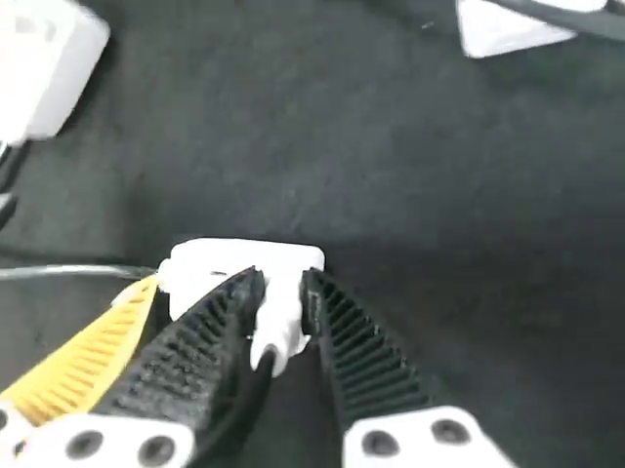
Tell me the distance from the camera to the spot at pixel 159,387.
about 9 centimeters
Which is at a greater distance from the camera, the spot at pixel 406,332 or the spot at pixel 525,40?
the spot at pixel 406,332
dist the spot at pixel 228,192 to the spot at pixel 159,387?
about 7 centimeters
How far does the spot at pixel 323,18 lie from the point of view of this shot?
about 13 centimeters
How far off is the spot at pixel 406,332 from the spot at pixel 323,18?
about 10 centimeters
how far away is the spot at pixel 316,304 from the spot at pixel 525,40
about 9 centimeters
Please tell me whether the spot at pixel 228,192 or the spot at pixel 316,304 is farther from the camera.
the spot at pixel 228,192
